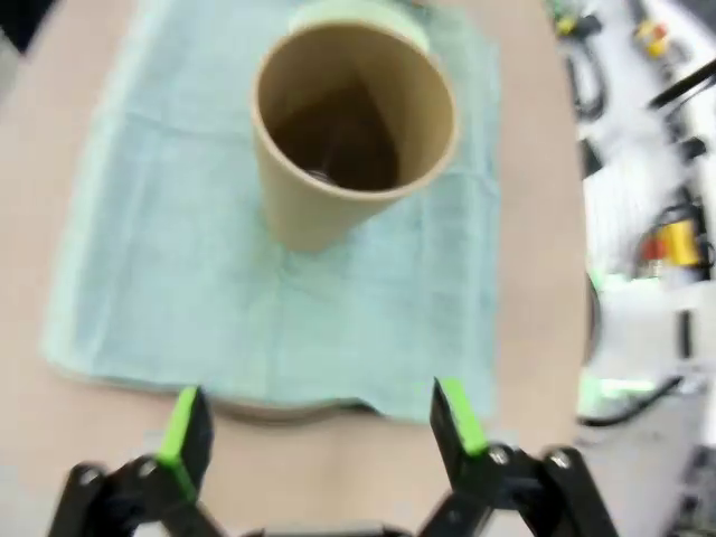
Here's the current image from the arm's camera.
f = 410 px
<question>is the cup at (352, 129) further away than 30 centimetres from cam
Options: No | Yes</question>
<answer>No</answer>
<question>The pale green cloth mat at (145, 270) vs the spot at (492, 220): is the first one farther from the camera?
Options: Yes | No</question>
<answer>No</answer>
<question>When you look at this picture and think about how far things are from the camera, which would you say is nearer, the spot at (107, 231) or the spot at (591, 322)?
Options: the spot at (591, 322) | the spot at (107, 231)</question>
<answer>the spot at (107, 231)</answer>
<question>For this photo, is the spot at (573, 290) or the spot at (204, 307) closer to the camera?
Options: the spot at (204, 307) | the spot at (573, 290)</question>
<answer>the spot at (204, 307)</answer>
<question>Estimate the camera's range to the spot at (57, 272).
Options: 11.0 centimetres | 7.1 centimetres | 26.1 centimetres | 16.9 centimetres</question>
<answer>26.1 centimetres</answer>
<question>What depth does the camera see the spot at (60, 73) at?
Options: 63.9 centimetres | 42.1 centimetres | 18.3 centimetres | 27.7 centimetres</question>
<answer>27.7 centimetres</answer>
